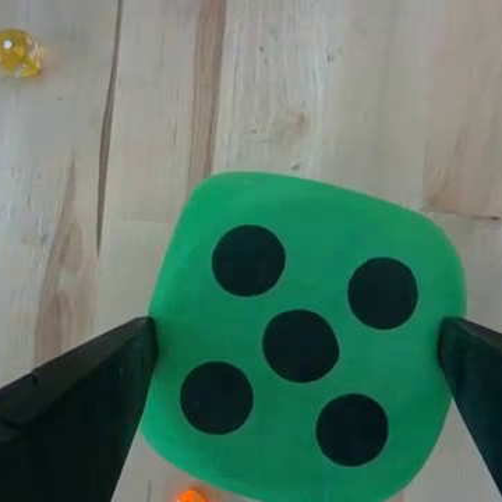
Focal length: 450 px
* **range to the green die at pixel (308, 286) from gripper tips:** 12 mm
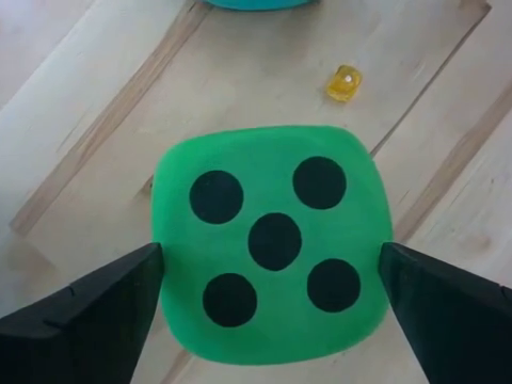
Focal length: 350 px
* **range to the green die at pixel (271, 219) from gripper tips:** 12 mm
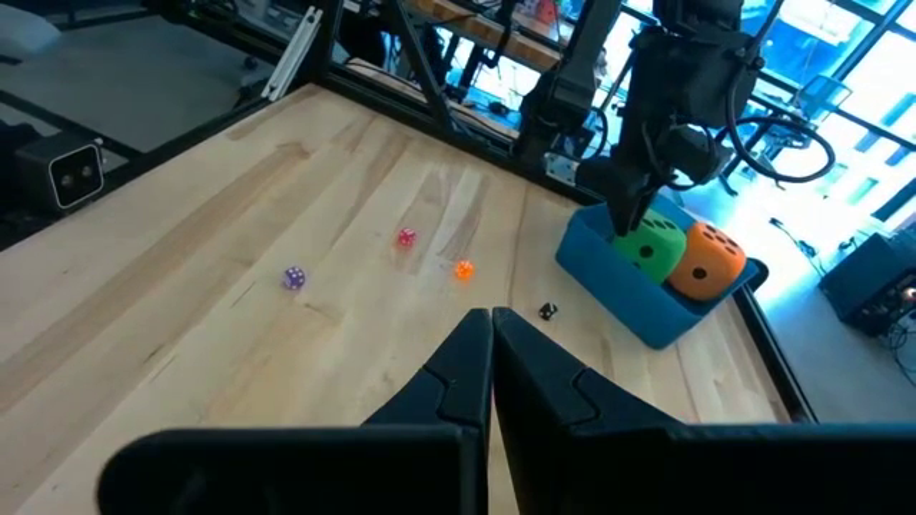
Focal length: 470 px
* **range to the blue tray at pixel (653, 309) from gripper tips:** 444 mm
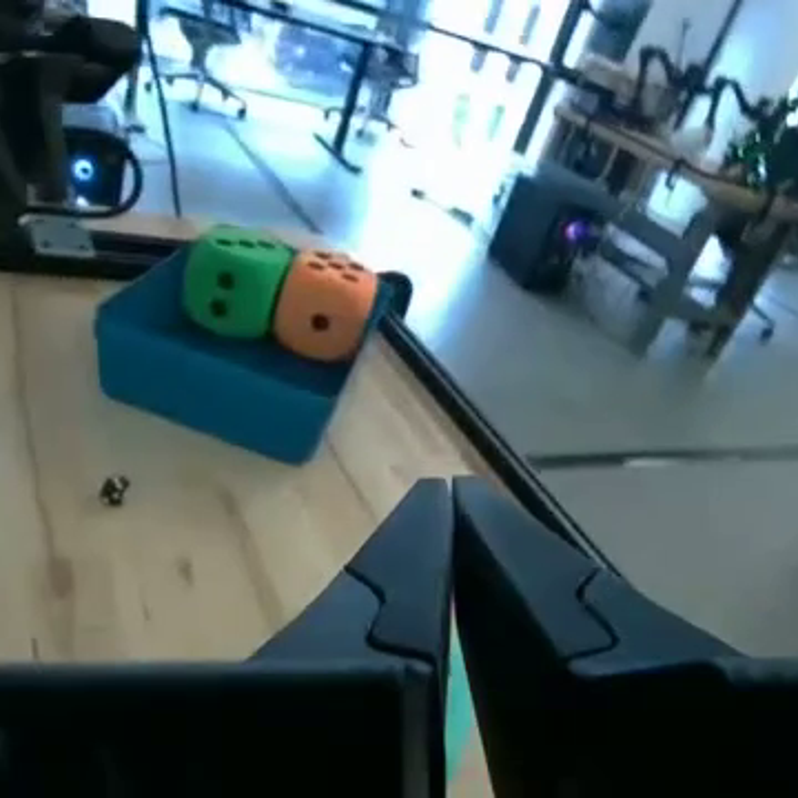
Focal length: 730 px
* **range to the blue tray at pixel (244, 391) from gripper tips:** 406 mm
